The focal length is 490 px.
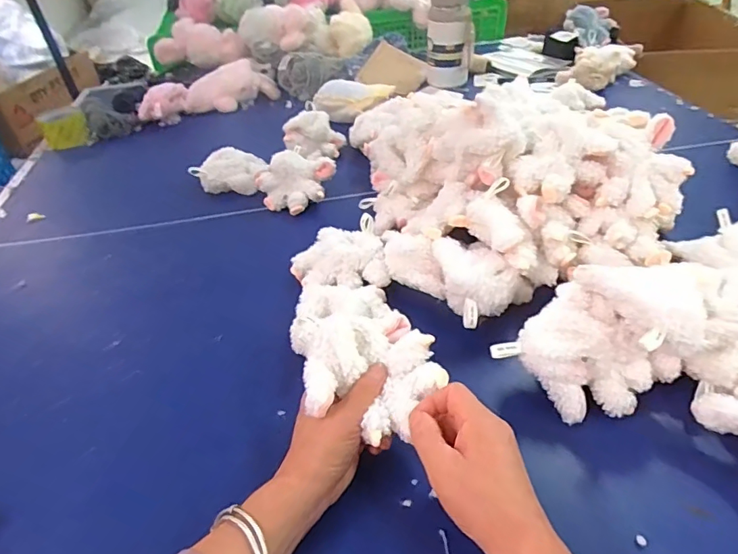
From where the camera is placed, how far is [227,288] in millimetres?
660

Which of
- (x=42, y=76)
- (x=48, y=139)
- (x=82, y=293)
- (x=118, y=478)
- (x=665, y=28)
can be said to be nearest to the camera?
(x=118, y=478)

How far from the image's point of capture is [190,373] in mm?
556

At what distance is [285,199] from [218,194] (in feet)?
0.503

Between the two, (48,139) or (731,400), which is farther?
(48,139)

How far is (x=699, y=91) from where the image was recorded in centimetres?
132.9

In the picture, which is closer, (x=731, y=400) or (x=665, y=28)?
(x=731, y=400)

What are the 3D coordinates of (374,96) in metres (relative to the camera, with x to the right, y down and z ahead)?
(0.011, -0.375, 1.017)

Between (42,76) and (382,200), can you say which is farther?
(42,76)

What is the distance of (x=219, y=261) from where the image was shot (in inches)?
27.48

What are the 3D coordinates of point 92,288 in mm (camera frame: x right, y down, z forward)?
(-367, 15, 651)

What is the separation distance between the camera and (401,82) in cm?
114.3

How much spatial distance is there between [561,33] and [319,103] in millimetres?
624

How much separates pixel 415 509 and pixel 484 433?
11.5cm

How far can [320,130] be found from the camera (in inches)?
35.29

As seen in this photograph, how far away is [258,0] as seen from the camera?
1270 millimetres

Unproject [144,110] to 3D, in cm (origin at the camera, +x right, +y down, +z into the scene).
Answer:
(-48.7, -36.1, 106.1)

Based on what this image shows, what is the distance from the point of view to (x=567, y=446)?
1.476 feet

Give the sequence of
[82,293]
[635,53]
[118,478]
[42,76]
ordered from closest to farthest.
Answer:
[118,478] < [82,293] < [635,53] < [42,76]

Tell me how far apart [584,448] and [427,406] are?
0.547 feet

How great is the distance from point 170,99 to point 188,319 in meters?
0.683

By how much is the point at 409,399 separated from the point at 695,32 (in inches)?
79.53

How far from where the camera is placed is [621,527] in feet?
1.291
